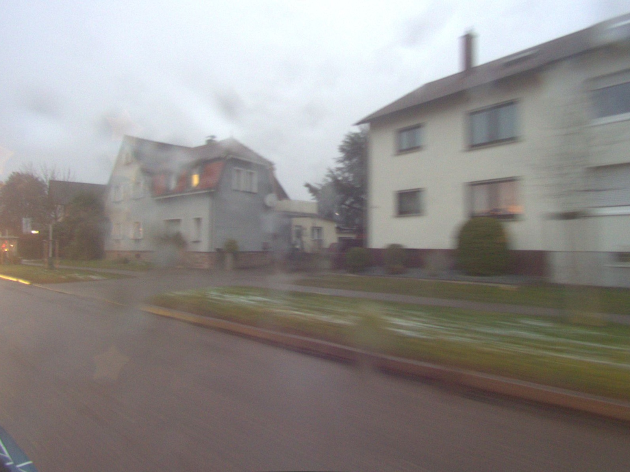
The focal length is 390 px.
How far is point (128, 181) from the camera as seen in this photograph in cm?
2913

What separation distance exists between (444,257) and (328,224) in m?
22.3

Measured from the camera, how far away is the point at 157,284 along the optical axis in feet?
48.4

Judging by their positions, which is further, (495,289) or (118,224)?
(118,224)

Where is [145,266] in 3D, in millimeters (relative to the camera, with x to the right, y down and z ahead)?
(-10516, 1835, 24049)

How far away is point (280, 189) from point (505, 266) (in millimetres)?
16667

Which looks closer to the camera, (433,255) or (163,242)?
(433,255)

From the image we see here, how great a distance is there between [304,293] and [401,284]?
3827mm

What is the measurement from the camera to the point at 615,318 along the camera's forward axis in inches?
267

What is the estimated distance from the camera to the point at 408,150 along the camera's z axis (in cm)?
1757

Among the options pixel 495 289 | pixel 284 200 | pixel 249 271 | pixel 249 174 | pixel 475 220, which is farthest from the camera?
pixel 284 200

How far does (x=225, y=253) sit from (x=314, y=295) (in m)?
13.1

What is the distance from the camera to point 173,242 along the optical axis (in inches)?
951

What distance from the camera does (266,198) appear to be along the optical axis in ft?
85.6

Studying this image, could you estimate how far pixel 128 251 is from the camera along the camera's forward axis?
94.8 ft

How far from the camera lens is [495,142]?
14828 mm

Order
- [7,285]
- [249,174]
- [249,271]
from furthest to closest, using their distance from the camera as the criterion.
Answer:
[249,174]
[249,271]
[7,285]

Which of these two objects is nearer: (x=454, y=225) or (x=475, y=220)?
(x=475, y=220)

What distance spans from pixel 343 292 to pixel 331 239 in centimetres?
2634

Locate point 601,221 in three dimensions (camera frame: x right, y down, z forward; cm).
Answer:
(876, -44, 1231)

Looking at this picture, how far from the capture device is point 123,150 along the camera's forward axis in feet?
97.6

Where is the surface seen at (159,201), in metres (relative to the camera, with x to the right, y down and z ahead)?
(-10.54, -2.26, 26.31)

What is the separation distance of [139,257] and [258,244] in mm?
9379
